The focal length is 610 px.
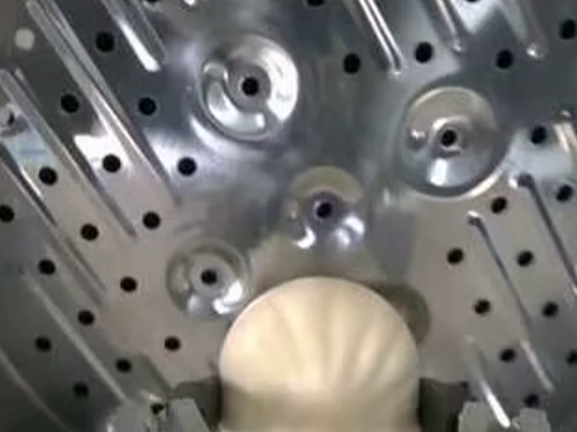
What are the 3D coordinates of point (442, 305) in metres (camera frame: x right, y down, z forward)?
(0.059, 0.034, 0.232)

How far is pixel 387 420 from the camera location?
0.223 m

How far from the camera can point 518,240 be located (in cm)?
22.5

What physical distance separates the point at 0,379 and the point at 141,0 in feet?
0.496

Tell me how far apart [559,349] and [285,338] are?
10.7 cm

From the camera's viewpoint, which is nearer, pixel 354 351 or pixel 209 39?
pixel 209 39

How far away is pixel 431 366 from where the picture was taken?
0.239 m

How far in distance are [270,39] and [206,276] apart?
0.089 m

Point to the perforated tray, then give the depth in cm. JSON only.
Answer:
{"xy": [248, 93], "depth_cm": 21.2}

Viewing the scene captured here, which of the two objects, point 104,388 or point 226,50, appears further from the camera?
point 104,388

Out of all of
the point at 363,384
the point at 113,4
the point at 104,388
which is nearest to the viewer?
the point at 113,4

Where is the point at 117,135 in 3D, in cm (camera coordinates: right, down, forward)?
(-6.0, -2.8, 21.7)

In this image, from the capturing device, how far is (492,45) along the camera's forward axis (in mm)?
207

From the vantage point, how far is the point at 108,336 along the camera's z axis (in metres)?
0.241

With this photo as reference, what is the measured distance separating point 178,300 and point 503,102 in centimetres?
13.8

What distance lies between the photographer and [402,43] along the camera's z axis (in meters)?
0.207

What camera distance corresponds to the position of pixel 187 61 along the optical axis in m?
0.208

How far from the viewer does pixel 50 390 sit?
24.6 cm
